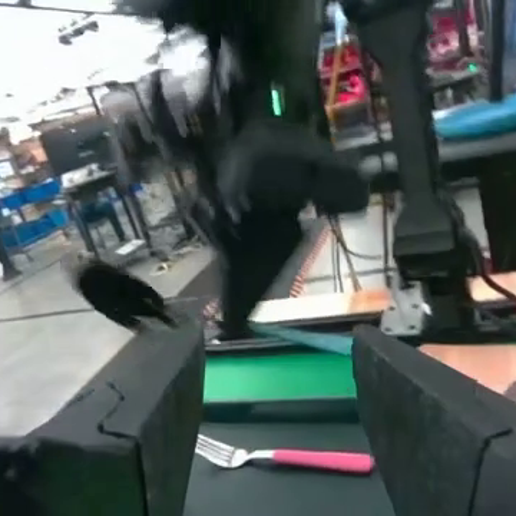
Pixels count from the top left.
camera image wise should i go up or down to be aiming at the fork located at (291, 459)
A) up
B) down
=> B
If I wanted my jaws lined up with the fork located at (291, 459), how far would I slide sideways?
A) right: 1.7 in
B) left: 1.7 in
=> A
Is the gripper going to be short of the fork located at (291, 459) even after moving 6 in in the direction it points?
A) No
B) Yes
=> B
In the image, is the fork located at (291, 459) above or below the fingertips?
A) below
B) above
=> A
